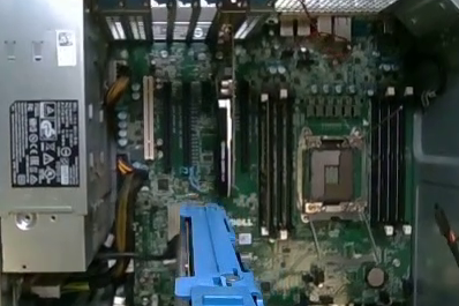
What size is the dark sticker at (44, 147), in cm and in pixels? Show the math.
Real span ≈ 6.3 cm
Opposite edges: (44, 101), (44, 186)
Span in the image = 186 - 101 = 85 px
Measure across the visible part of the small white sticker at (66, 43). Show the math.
Real span ≈ 2.6 cm
Opposite edges: (66, 30), (66, 66)
Span in the image = 66 - 30 = 36 px
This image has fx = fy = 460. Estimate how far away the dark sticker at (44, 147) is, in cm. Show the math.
Depth = focal length * real span / span in the image = 460 * 6.3 / 85 = 34.1 cm
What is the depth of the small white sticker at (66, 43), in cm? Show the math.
Depth = focal length * real span / span in the image = 460 * 2.6 / 36 = 33.2 cm
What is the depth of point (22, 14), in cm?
32.8
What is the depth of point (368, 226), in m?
0.497
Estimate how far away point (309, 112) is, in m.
0.485
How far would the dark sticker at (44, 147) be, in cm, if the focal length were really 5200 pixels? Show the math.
Depth = focal length * real span / span in the image = 5200 * 6.3 / 85 = 385.4 cm
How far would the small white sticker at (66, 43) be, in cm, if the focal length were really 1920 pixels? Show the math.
Depth = focal length * real span / span in the image = 1920 * 2.6 / 36 = 138.7 cm
